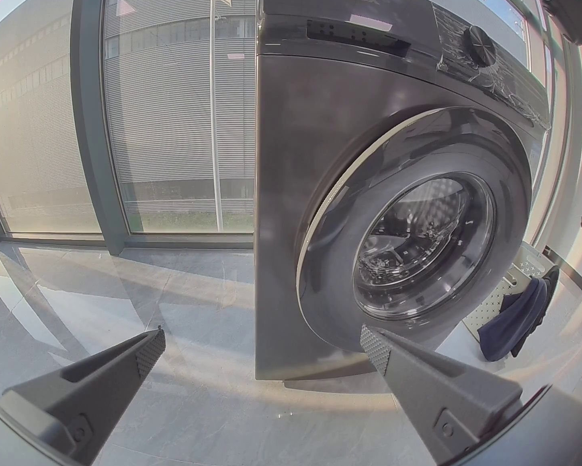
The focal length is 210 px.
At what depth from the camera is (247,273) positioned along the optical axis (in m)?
0.941

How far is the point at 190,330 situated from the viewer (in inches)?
25.24

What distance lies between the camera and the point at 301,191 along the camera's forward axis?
25.5 cm

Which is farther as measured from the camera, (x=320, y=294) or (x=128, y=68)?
(x=128, y=68)

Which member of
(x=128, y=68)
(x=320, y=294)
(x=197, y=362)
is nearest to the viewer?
(x=320, y=294)

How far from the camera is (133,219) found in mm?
983

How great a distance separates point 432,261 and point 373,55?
0.456m

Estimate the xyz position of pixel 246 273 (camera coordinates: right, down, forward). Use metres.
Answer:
(-0.200, 0.188, 0.946)

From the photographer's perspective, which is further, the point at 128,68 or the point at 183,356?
the point at 128,68

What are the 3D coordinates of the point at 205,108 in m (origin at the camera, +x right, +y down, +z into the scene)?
(-0.364, -0.555, 0.790)

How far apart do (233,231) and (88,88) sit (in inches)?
40.46

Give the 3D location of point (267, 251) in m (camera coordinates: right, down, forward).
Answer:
(-0.033, 0.026, 0.293)

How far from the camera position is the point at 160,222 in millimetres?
1021

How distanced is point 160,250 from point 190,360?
69.3 cm

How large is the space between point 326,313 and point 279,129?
0.921 feet

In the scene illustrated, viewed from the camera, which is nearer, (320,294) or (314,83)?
(314,83)

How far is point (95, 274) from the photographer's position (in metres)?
0.761

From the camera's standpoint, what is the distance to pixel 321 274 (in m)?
0.286

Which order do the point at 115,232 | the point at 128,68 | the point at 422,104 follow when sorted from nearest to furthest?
the point at 422,104 → the point at 128,68 → the point at 115,232

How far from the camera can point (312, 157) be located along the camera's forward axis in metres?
0.236

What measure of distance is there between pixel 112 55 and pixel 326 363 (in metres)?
1.484

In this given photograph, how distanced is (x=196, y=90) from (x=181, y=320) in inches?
37.77

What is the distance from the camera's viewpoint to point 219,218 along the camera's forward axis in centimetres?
106.7
